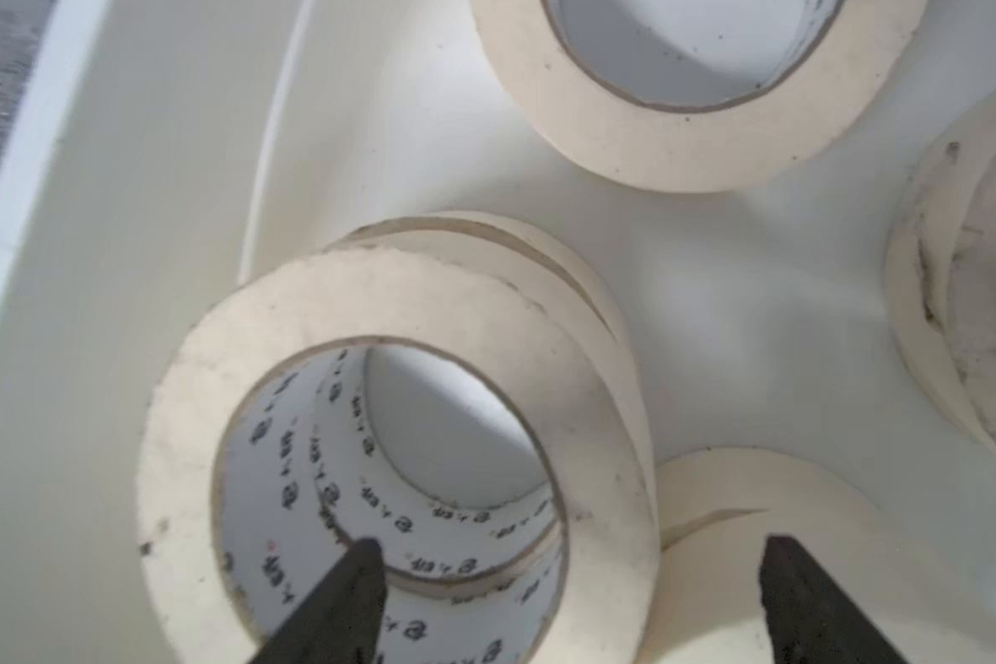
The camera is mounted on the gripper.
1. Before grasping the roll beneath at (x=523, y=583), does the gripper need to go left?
Yep.
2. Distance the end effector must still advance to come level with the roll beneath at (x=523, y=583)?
Around 1.3 inches.
